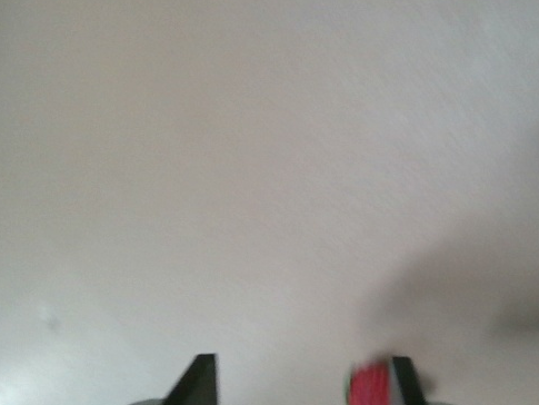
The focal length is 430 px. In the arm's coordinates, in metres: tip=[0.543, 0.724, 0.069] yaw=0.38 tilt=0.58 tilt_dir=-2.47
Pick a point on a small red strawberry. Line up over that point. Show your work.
Small red strawberry: pixel (369, 394)
Going straight down, the gripper lands at: (381, 306)
Error right in the picture ≈ -0.001 m
Error up in the picture ≈ -0.047 m
Picture right, in the arm's axes = (cos(yaw), sin(yaw)) = (cos(0.38), sin(0.38)) = (0.929, 0.371)
Picture up, in the arm's axes = (-sin(yaw), cos(yaw)) = (-0.371, 0.929)
Move = error right × picture right + error up × picture up = -0.001 × (0.929, 0.371) + (-0.047) × (-0.371, 0.929) = (0.017, -0.044) m
Target = tip + move = (0.543, 0.724) + (0.017, -0.044) = (0.560, 0.680) m
Distance to move = √(0.017² + (-0.044)²) = 0.047 m
Lined up before moving (within 0.02 m)? 0.047 ≥ 0.02, so no
